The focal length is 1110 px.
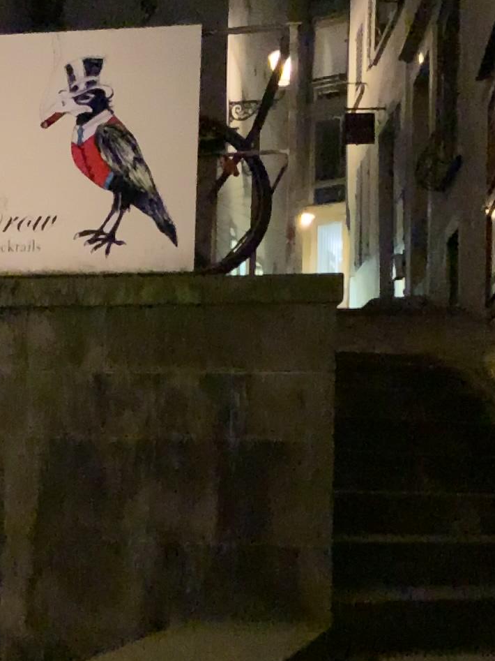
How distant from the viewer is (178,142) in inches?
160

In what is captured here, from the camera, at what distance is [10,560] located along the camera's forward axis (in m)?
3.84

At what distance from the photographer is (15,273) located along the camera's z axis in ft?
13.2

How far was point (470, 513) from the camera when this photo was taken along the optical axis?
197 inches

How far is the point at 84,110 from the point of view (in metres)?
4.12

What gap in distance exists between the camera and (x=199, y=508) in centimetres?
380

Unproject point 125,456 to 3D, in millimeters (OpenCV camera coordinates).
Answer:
(-424, 437, 3853)

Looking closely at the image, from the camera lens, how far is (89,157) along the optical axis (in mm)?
4082

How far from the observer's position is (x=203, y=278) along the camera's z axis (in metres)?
3.98

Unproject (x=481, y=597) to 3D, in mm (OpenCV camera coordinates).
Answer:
(931, 1061, 4427)

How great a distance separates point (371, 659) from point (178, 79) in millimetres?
2148

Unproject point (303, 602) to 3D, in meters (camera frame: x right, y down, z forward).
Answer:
(0.19, 0.92, 3.74)

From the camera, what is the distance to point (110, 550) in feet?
12.5
